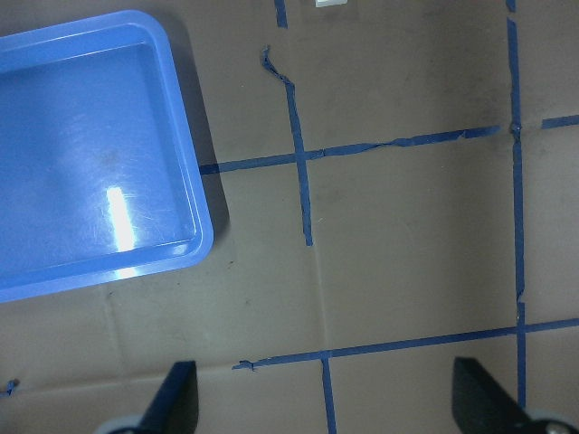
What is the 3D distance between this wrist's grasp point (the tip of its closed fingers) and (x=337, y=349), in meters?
0.364

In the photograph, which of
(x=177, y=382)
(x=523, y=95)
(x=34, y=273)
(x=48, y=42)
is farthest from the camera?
(x=34, y=273)

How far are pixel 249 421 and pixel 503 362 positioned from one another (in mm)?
321

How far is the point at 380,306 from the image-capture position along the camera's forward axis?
0.497 metres

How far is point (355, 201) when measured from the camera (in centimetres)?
47.2

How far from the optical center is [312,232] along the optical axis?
0.479m

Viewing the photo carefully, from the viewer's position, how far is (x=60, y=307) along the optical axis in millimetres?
498

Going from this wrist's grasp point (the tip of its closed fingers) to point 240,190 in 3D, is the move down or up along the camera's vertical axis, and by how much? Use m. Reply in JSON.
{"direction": "up", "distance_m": 0.087}

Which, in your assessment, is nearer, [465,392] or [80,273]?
[465,392]

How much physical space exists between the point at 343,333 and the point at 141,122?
333 millimetres

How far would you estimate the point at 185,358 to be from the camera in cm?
51.0

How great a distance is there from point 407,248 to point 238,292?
0.203 m

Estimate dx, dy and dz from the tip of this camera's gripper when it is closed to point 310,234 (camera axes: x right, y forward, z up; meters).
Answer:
(0.010, 0.319, 0.038)

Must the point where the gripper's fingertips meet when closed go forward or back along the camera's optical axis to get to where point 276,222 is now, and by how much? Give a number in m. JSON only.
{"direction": "forward", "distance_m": 0.317}

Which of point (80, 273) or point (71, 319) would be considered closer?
point (80, 273)

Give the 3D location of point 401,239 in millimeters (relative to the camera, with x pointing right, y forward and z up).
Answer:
(125, 481, -25)

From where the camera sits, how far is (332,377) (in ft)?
1.688

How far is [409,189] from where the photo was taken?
1.541 feet

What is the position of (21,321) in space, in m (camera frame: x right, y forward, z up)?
(-0.323, 0.501, -0.125)

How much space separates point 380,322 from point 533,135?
10.63 inches

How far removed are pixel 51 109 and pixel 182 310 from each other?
0.265 m

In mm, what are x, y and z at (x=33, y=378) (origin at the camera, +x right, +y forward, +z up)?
(-317, 516, -199)

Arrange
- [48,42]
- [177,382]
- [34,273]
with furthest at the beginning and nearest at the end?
[34,273] > [48,42] > [177,382]

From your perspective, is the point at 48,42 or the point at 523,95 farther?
the point at 523,95

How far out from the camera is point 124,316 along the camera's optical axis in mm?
500

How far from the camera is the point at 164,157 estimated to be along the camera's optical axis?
18.21 inches

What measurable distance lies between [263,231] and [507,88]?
306 mm
